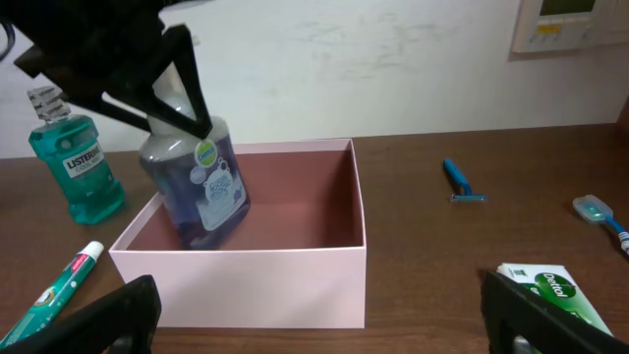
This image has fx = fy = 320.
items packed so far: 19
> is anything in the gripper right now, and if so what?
A black gripper is holding a clear bottle of bluish-purple liquid by its top.
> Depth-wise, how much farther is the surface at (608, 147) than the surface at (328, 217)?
It's 0.114 metres farther away.
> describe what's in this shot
A black gripper holds a bottle of purplish liquid at an open pink box on a brown table, with mouthwash, a toothpaste tube, a blue razor, a toothbrush and a green-and-white package around it.
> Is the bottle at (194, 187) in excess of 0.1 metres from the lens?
Yes
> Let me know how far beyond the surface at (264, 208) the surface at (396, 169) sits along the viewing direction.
Just about 0.070 metres.
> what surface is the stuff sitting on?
Dark brown wooden tabletop
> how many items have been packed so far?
19 items
